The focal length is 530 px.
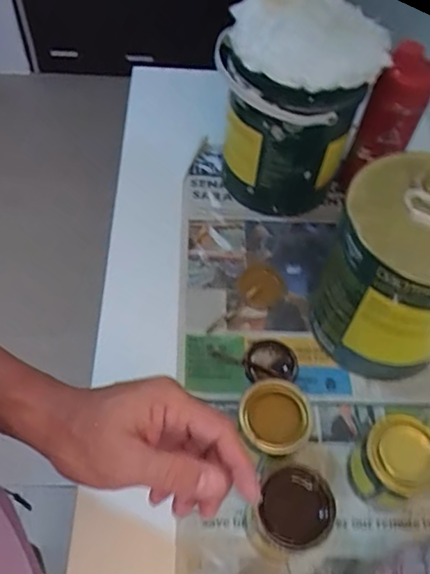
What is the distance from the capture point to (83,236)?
5.820 ft

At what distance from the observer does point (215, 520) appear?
527 mm

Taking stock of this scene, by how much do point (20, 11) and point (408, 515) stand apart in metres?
1.687

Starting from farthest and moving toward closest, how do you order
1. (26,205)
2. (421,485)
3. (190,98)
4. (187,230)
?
(26,205) > (190,98) > (187,230) > (421,485)

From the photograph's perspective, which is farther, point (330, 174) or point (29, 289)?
point (29, 289)

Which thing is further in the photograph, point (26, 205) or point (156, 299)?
point (26, 205)

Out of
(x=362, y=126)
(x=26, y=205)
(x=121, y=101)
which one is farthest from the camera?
(x=26, y=205)

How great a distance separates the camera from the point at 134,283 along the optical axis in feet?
3.893

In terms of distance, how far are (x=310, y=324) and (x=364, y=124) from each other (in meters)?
0.241

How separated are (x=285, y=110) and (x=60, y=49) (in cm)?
135.6

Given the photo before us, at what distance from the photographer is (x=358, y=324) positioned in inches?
21.34

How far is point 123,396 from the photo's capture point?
343mm

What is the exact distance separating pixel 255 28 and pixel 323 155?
0.165 metres

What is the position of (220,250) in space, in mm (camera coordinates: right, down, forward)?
(7, -48, 697)

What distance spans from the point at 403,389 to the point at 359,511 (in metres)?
0.144

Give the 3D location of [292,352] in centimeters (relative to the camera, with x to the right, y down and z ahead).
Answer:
(9.0, 7.5, 62.0)

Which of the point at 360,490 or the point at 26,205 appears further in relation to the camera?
the point at 26,205

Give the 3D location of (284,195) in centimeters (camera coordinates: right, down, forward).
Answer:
(9.1, -11.9, 69.1)

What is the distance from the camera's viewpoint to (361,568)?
510 mm

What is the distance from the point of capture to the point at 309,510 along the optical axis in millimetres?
471

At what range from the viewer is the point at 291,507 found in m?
0.474

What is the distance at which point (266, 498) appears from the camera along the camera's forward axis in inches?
18.88

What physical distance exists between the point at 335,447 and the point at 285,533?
13.5 cm
